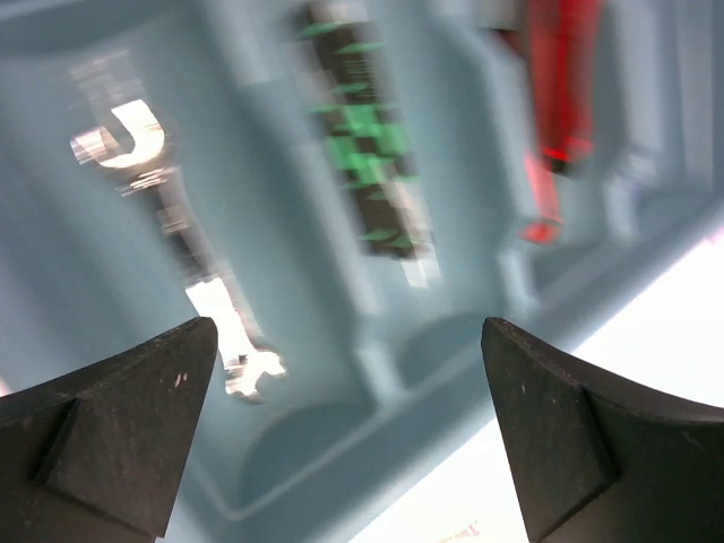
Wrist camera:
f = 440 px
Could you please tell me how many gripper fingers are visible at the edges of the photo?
Two
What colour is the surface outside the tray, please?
White
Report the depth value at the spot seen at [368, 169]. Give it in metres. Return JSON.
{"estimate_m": 0.284}
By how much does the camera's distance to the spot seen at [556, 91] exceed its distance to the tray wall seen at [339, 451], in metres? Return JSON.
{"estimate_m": 0.044}
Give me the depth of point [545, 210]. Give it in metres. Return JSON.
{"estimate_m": 0.365}
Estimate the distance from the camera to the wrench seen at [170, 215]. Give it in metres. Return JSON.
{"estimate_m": 0.237}
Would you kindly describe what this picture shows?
A slightly blurry view between two dark gripper fingers shows a grey-blue compartmented tray holding a silver wrench, a black and green object and a red and dark object.
